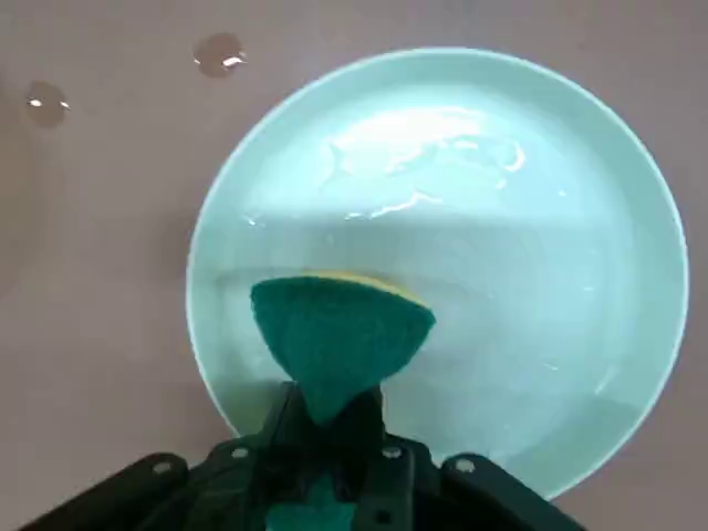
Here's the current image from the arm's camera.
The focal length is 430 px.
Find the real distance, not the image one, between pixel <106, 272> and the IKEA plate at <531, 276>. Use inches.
7.0 inches
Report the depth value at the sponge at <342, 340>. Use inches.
5.0 inches
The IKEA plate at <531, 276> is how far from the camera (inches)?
6.7 inches
